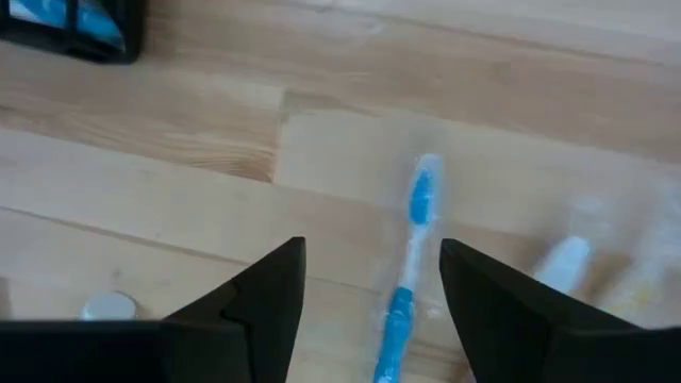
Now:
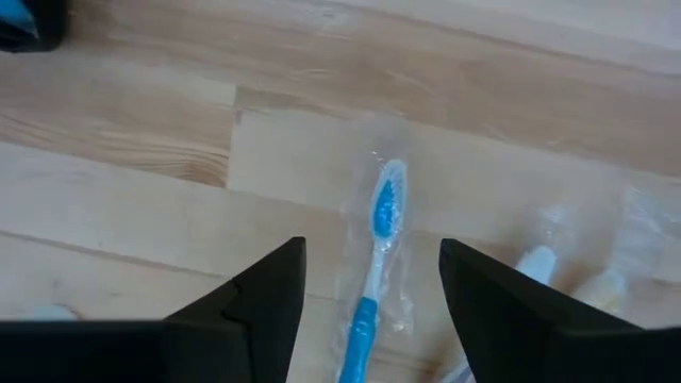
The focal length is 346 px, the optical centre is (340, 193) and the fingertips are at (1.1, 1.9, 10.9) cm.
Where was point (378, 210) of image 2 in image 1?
[414, 201]
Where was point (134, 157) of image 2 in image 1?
[192, 156]
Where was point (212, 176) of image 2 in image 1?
[259, 171]
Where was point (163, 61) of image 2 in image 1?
[220, 69]
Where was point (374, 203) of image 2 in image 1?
[409, 196]
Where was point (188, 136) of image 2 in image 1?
[239, 136]
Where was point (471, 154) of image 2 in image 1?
[502, 149]
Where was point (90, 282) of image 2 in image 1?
[147, 271]
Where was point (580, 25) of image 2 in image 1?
[602, 26]
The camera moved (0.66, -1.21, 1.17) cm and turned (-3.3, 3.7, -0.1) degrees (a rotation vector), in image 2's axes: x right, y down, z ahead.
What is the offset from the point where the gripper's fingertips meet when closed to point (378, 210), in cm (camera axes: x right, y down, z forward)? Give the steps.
Same point in image 1: (414, 201)
Lens distortion: small
With the camera's turn undone = (414, 201) rotated by (3.3, -3.7, 0.1) degrees = (391, 181)
Disparity in y = 181 - 210 = -29 px
Pixels from centre = 181 - 193 = -12 px
Depth = (focal length * move down - pixels from centre * move ahead) / disparity = (346 * (-1.21) - (-12) * 1.17) / (-29) = (-418.66 - (-14.04)) / (-29) = -404.62 / (-29) = 14.0 cm
Right of the camera = (x - centre x) * depth / focal length = (378 - 340) * 14.0 / 346 = 1.5 cm
Down from the camera = (y - centre y) * depth / focal length = (210 - 193) * 14.0 / 346 = 0.7 cm
From the fingertips = (right, down, depth) - fingertips = (1.5, 0.7, 14.0) - (1.1, 1.9, 10.9) = (0.4, -1.2, 3.1) cm
Between the fingers? no
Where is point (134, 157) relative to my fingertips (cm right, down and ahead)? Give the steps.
Same point in image 1: (192, 156)
Lens distortion: small
With the camera's turn undone = (192, 156) rotated by (3.3, -3.7, 0.1) degrees = (164, 134)
Disparity in x = 164 - 134 = 30 px
Pixels from centre = 164 - 340 = -176 px
Depth = (focal length * move right - pixels from centre * move ahead) / disparity = (346 * 0.66 - (-176) * 1.17) / 30 = (228.36 - (-205.92)) / 30 = 434.28 / 30 = 14.5 cm
Right of the camera = (x - centre x) * depth / focal length = (134 - 340) * 14.5 / 346 = -8.6 cm
Down from the camera = (y - centre y) * depth / focal length = (157 - 193) * 14.5 / 346 = -1.5 cm
From the fingertips = (right, down, depth) - fingertips = (-8.6, -1.5, 14.5) - (1.1, 1.9, 10.9) = (-9.7, -3.4, 3.6) cm
Between the fingers? no
